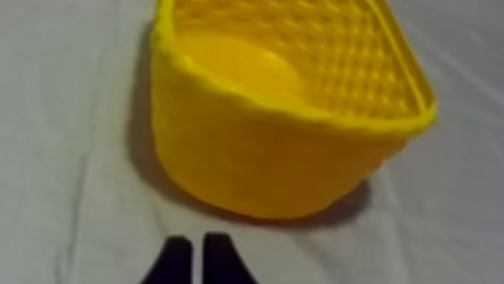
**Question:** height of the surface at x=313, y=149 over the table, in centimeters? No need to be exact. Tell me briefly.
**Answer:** It's 8 cm up.

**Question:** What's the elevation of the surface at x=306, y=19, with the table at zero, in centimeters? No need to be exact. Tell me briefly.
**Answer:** Its height is 5 cm.

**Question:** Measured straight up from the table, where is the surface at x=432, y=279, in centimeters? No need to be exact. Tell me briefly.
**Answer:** Its height is 0 cm.

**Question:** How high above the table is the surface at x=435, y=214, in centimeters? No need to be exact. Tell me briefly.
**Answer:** Its height is 0 cm.

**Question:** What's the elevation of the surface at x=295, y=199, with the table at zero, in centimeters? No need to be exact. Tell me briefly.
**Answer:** It's 3 cm up.

